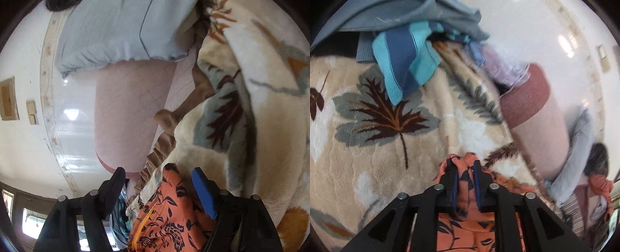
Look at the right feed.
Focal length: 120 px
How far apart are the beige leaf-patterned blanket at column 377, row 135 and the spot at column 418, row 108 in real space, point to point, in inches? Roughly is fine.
3
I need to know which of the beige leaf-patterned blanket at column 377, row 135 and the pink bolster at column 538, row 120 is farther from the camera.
pink bolster
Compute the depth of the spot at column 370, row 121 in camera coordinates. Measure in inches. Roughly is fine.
4
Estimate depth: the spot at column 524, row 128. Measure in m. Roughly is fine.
0.39
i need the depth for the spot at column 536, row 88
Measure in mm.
339
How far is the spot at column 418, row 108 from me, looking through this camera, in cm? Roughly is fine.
16
